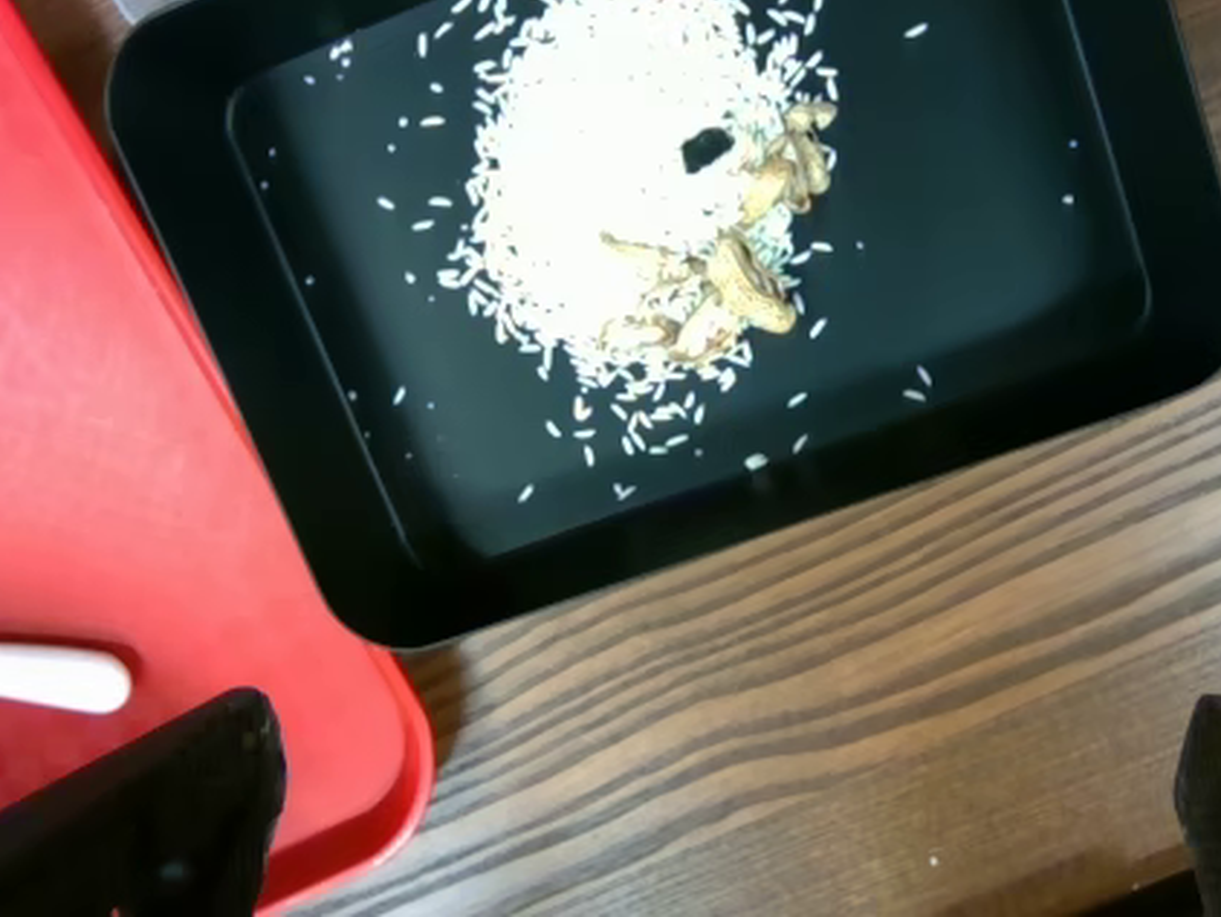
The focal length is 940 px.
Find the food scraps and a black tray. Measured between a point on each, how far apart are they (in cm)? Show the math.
Food scraps: at (637, 195), depth ≈ 27.6 cm
Black tray: at (1115, 224), depth ≈ 27.8 cm
Difference across the image ≈ 14.2 cm
Depth difference = 27.8 - 27.6 = 0.2 cm
Distance = sqrt(difference across the image^2 + depth difference^2) = sqrt(14.2^2 + 0.2^2) = 14.2 cm
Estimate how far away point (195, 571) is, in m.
0.310
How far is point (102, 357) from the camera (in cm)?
29.8
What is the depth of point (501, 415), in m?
0.295
